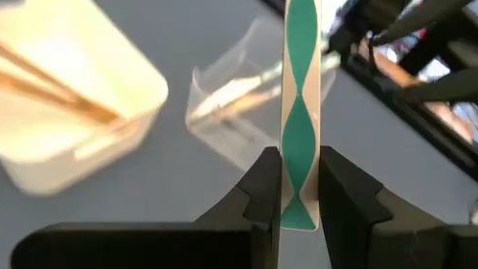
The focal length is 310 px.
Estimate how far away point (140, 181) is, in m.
0.31
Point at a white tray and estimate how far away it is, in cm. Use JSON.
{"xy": [59, 46], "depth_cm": 36.3}
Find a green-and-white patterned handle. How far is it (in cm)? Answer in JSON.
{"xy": [300, 121], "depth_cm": 9.5}
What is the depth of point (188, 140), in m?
0.37
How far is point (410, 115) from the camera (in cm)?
58.8
